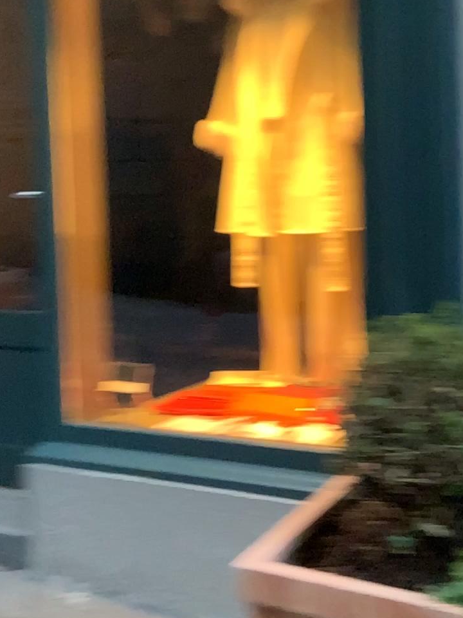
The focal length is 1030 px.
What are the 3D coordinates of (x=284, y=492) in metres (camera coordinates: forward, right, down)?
(2.62, 0.13, 0.45)

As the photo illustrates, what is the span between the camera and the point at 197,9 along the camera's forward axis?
328 centimetres

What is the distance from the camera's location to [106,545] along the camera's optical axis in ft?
9.63

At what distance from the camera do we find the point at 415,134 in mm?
2343

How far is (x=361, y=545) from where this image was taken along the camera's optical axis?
5.93ft

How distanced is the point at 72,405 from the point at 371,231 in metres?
1.15

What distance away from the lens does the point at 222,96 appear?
327 centimetres

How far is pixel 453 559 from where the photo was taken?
1733mm

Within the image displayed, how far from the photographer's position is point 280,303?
3151mm

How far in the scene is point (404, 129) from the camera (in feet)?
7.69

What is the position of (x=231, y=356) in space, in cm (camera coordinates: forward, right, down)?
(317, 0, 14)

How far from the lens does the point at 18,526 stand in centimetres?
307

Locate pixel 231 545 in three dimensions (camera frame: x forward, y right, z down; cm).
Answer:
(276, 0, 61)
